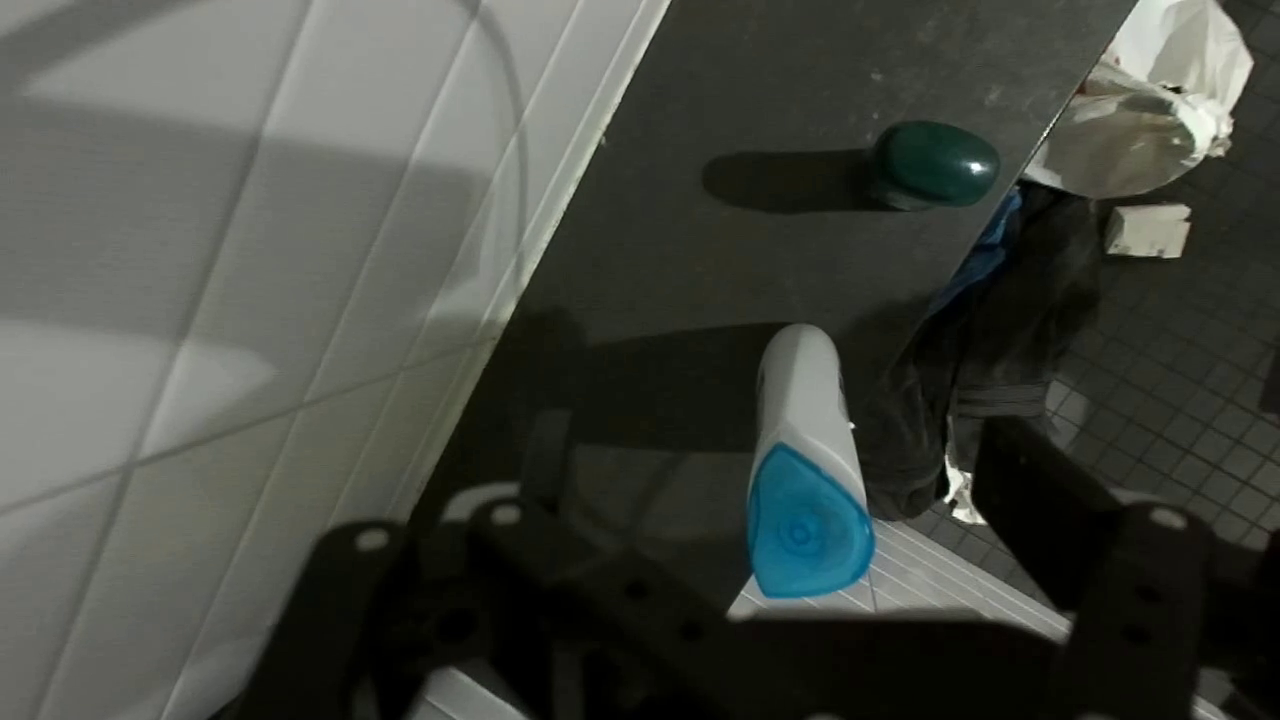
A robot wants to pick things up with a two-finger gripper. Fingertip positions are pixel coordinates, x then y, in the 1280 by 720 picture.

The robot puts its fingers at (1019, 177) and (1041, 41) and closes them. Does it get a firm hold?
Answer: No

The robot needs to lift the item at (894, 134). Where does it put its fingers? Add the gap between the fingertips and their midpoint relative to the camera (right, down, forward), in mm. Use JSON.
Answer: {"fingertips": [[917, 231], [939, 103]], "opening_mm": 49, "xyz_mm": [114, -76, 290]}

